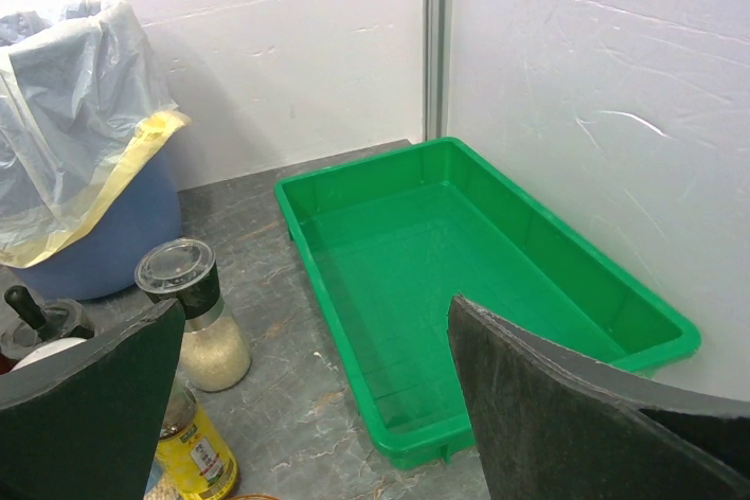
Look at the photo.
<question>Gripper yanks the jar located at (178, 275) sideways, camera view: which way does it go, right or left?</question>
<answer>right</answer>
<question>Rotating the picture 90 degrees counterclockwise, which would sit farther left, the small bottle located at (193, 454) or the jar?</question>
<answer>the jar</answer>
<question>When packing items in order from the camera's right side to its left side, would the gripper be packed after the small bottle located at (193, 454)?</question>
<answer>no</answer>
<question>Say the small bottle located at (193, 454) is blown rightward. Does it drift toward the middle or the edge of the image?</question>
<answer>the middle</answer>
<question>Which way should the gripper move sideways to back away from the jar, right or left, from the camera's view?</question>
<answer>right</answer>
